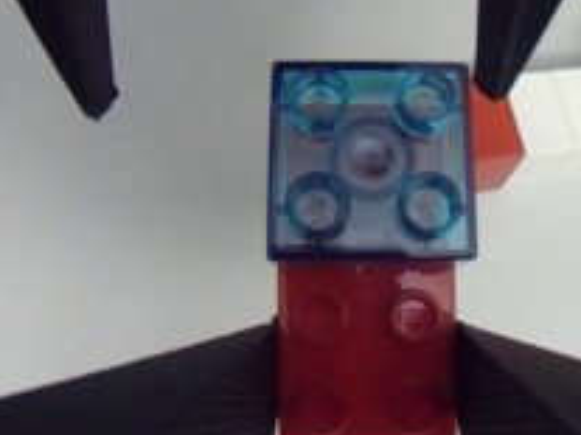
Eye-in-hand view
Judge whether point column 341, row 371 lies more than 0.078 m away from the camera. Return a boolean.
True
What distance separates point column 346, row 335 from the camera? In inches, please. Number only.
4.5
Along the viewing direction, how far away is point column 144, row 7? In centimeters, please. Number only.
26.1
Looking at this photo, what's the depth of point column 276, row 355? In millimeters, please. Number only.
113
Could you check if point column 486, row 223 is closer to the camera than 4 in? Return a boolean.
False
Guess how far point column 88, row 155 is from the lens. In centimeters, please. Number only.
23.9
